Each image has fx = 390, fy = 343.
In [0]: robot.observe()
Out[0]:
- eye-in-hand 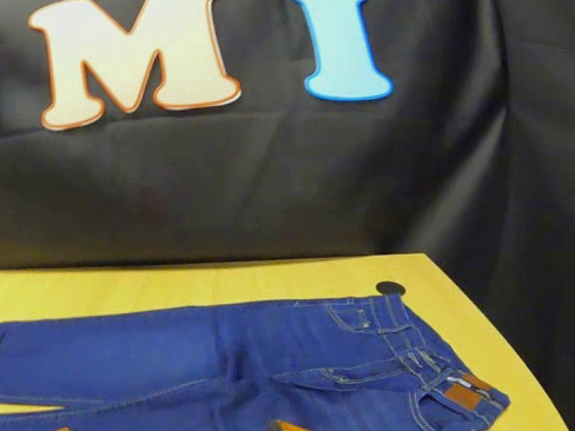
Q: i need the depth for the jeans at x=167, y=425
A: 31.4 centimetres
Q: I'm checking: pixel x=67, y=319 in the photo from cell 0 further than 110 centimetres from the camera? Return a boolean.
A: False
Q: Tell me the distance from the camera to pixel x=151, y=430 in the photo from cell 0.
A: 30.4 centimetres
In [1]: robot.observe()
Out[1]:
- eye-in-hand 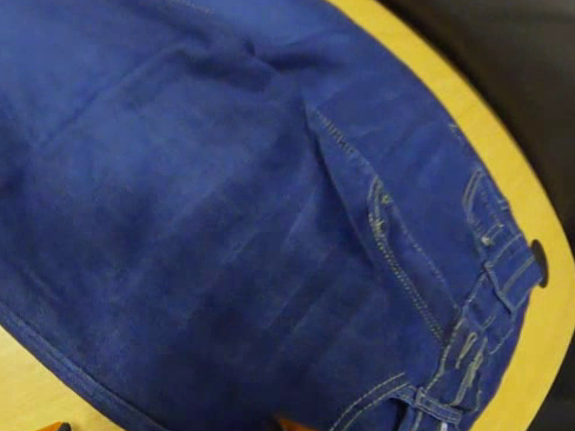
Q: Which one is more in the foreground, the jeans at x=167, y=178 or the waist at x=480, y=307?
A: The jeans
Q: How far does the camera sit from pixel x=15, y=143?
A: 13.4 centimetres
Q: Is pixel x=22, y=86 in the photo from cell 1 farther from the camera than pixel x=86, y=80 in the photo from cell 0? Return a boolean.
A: False
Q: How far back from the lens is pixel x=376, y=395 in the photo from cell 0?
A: 37.5 centimetres
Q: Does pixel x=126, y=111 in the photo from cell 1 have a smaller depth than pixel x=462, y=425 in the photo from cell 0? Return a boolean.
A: True
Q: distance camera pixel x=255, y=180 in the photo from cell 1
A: 18.0 centimetres
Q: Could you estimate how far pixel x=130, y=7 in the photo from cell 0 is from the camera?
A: 51.8 centimetres
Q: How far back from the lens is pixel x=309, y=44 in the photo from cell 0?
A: 60.0 centimetres
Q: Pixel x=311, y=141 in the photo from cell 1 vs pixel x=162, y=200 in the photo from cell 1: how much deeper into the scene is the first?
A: 5.1 centimetres
